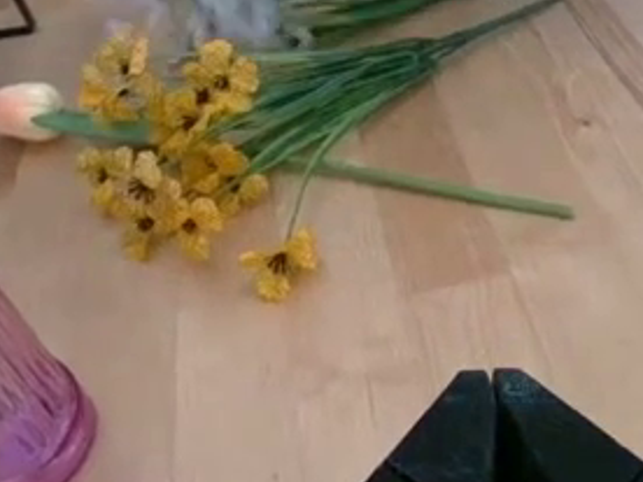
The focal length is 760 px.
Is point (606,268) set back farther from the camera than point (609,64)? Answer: no
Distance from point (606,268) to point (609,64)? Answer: 15.6 cm
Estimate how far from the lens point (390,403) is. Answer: 27.4 cm
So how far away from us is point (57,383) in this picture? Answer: 27.9 cm
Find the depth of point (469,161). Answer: 36.5 cm
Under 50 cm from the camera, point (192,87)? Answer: yes
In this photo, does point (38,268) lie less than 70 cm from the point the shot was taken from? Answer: yes
